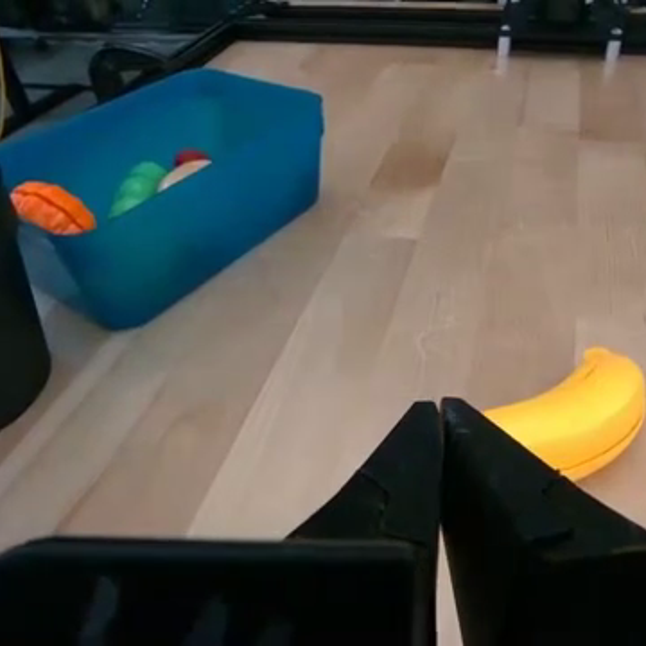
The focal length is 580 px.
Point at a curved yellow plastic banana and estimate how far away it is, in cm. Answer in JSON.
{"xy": [575, 424], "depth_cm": 21.2}
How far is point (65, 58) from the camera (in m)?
3.234
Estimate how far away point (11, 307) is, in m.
0.244
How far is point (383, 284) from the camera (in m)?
0.327
